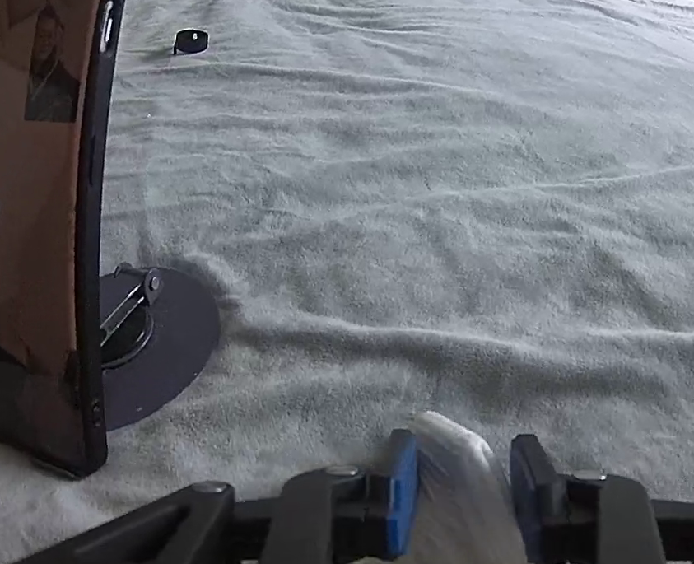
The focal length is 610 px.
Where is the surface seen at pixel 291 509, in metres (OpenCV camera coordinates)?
(-0.009, 0.033, 0.086)

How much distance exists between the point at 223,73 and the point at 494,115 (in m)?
0.204

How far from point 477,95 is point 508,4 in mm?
297

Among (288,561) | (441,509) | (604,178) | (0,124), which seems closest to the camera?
(288,561)

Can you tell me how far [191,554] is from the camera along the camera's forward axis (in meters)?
0.070

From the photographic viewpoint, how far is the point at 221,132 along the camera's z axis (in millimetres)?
349

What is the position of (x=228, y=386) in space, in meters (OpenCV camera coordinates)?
(-0.040, 0.034, 0.198)

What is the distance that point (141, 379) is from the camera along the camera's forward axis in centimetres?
20.3

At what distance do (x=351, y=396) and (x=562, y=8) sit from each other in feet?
1.922

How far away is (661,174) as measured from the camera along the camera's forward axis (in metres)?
0.304

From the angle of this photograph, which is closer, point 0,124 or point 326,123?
point 0,124

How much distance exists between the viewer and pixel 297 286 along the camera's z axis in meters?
0.237

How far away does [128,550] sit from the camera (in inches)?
2.96

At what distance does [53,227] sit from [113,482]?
0.245 feet

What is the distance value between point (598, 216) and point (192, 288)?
183 mm

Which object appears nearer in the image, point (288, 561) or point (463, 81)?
point (288, 561)

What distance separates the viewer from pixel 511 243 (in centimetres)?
25.3

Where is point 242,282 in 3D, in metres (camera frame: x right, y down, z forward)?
(-0.042, 0.000, 0.242)

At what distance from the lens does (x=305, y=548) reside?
7.2 centimetres

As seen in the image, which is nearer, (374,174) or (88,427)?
(88,427)

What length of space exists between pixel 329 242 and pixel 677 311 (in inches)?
5.67

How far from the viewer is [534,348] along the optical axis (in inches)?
7.75

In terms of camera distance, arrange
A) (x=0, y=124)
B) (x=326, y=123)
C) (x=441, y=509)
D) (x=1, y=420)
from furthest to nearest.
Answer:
(x=326, y=123), (x=1, y=420), (x=0, y=124), (x=441, y=509)
